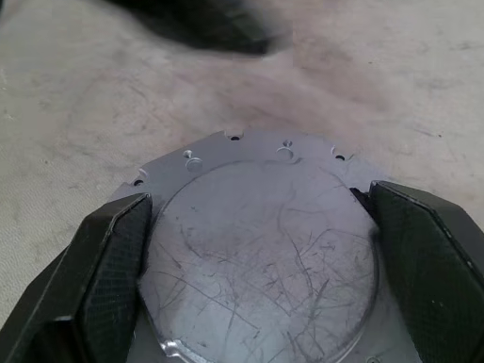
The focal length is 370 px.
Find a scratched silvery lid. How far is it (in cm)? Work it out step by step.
Position in the image: (258, 283)
Edges: (143, 298), (373, 252)
Apparent span = √((373 - 143)² + (298 - 252)²) = 235 px
Real span ≈ 5.6 cm
Distance from the camera = focal length · real span / apparent span = 370 · 5.6 / 235 = 8.8 cm
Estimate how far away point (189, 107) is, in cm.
17.5
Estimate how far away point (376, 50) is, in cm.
18.9
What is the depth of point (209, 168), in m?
0.109
